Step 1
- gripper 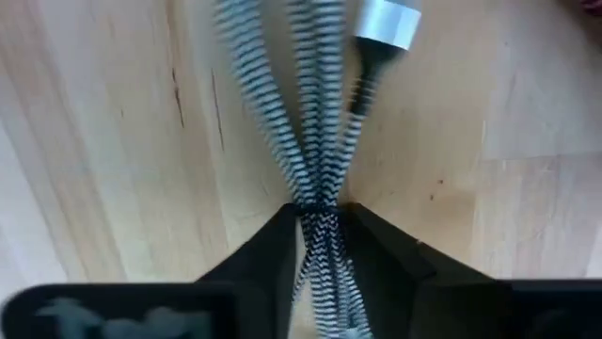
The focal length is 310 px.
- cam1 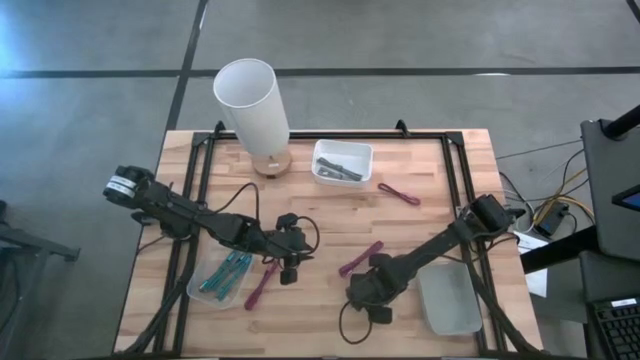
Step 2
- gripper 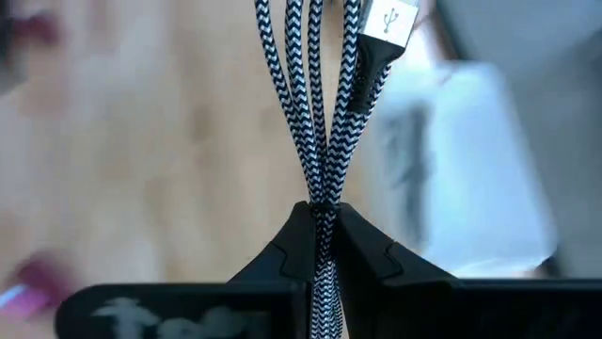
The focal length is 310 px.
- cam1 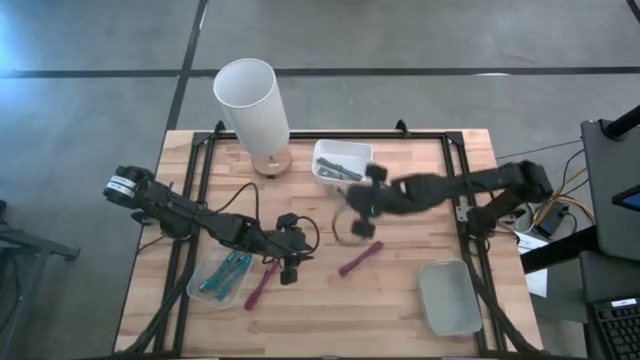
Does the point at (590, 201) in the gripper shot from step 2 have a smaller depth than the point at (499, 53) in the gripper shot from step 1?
no
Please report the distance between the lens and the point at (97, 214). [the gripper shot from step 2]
0.252 metres
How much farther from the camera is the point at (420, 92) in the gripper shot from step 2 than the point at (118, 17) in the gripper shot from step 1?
0.249 metres
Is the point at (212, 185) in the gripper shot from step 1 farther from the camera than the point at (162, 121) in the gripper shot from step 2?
no
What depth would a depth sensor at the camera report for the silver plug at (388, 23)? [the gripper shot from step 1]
0.085 metres
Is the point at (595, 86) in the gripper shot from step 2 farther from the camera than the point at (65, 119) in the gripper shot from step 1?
yes
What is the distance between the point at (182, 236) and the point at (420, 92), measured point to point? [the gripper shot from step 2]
0.288 metres
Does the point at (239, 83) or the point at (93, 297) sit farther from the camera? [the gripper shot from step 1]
the point at (239, 83)
